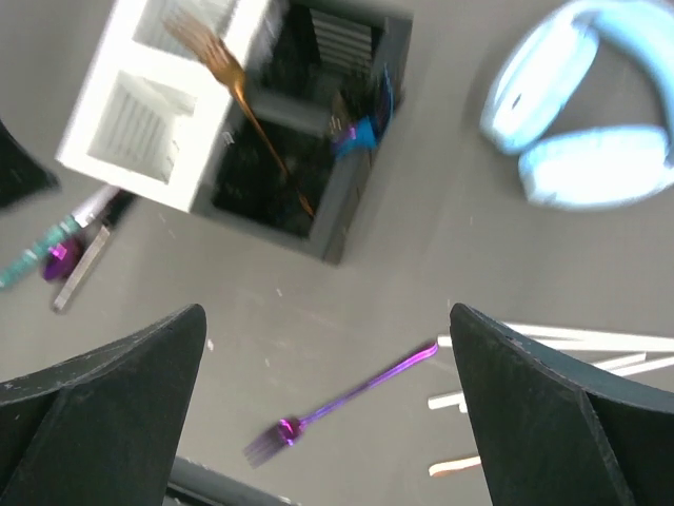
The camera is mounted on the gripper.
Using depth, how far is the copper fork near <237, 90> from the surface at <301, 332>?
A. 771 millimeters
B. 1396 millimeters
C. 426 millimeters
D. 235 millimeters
D
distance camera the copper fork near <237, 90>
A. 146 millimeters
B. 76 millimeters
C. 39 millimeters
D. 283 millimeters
D
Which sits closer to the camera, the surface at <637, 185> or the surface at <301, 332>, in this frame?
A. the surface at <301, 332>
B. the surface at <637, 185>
B
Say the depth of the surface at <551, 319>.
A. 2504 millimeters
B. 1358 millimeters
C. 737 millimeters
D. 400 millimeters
D
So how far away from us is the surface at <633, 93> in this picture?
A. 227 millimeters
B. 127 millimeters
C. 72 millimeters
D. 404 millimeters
D
